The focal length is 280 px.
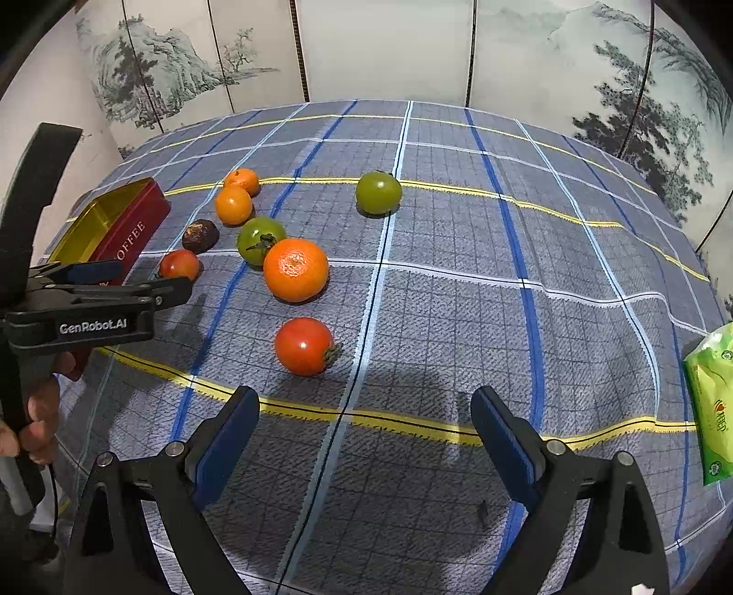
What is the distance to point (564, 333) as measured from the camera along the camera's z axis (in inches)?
6.20

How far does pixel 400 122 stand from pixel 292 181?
0.700 ft

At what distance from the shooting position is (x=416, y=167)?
0.271 m

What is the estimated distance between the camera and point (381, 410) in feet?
0.463

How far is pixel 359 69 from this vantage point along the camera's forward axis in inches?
23.67

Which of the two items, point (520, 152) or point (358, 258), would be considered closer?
point (358, 258)

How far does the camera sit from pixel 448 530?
10.3 centimetres

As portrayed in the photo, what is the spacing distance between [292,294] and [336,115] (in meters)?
0.386

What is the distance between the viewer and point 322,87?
0.665 meters

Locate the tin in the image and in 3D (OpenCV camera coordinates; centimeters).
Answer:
(133, 234), at (-24.5, -8.1, 21.6)

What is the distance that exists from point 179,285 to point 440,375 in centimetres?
16.8

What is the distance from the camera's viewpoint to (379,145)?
1.006 feet

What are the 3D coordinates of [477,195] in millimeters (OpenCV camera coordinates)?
(108, -110, 240)

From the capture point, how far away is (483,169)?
0.270 m

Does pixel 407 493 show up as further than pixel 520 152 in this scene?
No

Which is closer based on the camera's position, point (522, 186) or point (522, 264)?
point (522, 264)

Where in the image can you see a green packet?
[713, 403]

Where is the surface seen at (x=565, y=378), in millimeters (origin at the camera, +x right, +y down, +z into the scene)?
(126, 43, 141)

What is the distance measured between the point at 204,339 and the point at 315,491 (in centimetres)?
12.1
